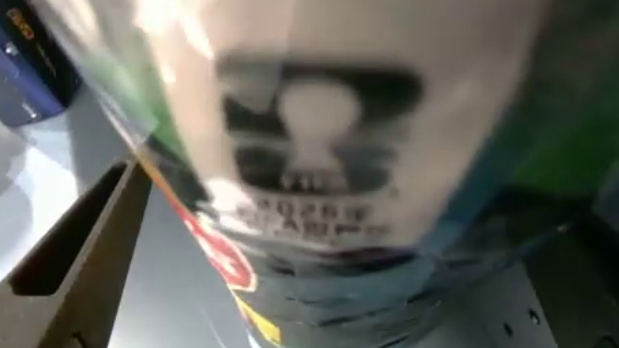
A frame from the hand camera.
**100 millimetres — is the spot at (145,328) closer than that to the camera? (yes/no)**
No

**How far is the spot at (7,120) from me, looking through this camera? (Unit: millimetres) Reply in plain English.**
That's 231 millimetres.

**Compared with the spot at (87,175), is the spot at (614,281) closer to the camera? (yes/no)**
Yes

**Please identify which of the spot at (3,143) and the spot at (0,26) is nearest the camera. Reply in plain English.**
It looks like the spot at (0,26) is nearer.

**What's the spatial distance between the spot at (17,197) and the spot at (3,143)? (Unit: millimetres) Reply in plain English.**
approx 37 millimetres

